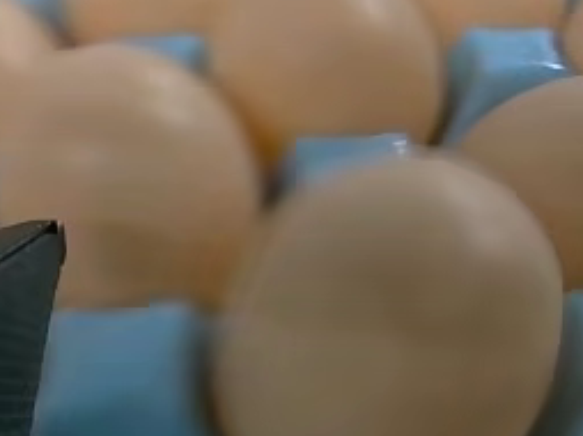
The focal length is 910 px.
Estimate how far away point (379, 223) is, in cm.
10.6
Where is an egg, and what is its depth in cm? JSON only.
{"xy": [384, 352], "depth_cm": 10.1}
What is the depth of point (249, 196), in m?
0.14
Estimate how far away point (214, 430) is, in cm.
10.8
